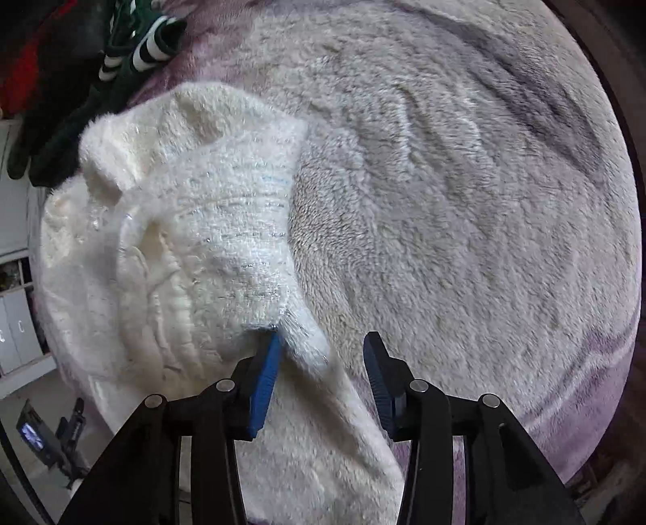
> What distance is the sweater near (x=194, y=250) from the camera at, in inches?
4.6 inches.
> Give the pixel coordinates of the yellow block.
Not in frame.
